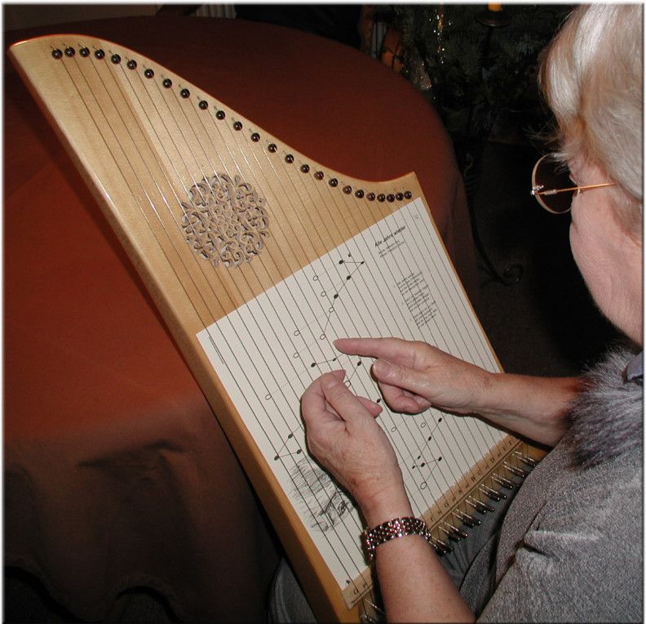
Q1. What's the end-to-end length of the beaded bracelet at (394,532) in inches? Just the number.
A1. 2.6

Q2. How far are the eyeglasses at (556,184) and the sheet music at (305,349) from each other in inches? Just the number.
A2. 13.1

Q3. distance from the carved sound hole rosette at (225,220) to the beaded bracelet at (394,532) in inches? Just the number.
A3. 14.0

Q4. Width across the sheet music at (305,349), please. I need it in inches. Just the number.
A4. 13.8

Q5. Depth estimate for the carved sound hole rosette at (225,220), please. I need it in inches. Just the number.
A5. 35.7

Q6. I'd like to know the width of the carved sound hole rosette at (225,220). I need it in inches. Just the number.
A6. 3.7

